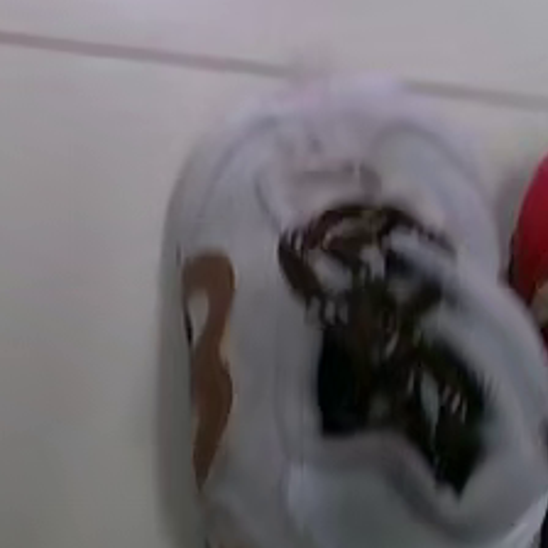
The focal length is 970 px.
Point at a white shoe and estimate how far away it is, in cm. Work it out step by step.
Position in the image: (373, 382)
Edges: (197, 415), (545, 363)
Apparent span = sqrt((545 - 197)^2 + (415 - 363)^2) = 352 px
Real span: about 6.0 cm
Depth = focal length * real span / apparent span = 970 * 6.0 / 352 = 16.5 cm
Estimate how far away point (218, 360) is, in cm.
17.9
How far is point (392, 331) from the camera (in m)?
0.155
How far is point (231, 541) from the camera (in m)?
0.160
